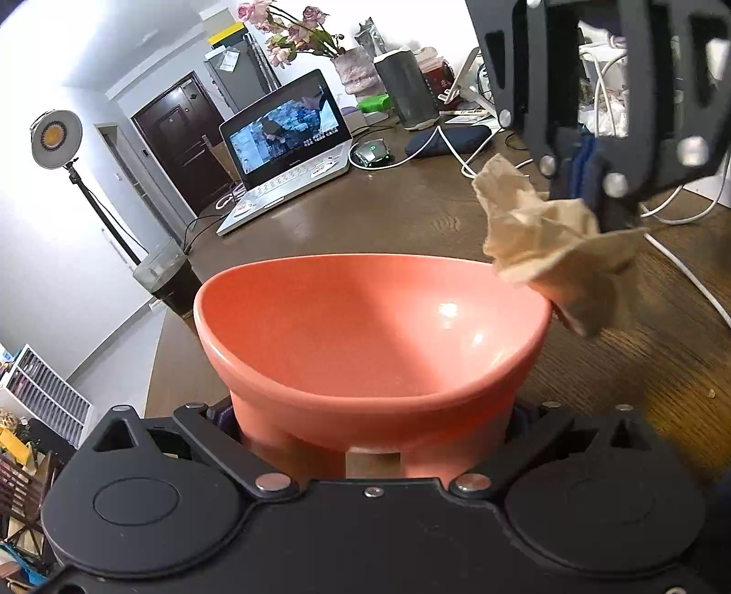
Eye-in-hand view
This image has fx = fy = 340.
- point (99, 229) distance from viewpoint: 223.3 cm
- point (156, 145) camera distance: 301.7 cm
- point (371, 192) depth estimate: 47.9 cm
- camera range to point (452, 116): 60.3 cm
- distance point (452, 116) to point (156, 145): 385.2 cm
